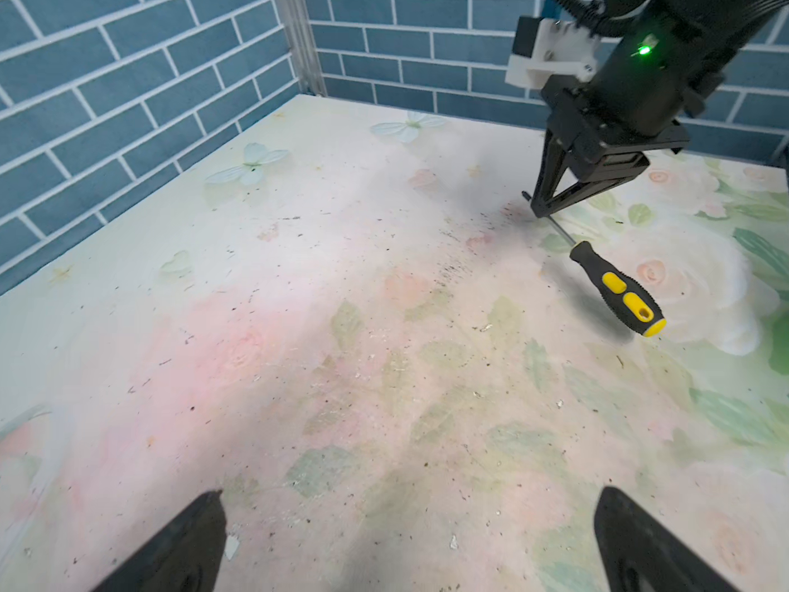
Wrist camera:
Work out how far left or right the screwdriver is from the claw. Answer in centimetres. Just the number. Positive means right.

+16.7

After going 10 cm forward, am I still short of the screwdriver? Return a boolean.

true

